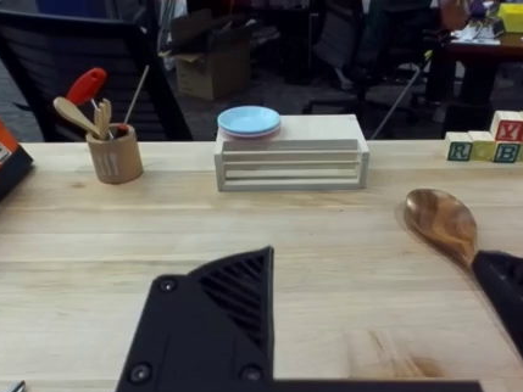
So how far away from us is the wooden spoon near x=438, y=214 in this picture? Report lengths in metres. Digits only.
0.473

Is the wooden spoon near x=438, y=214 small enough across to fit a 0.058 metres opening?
No

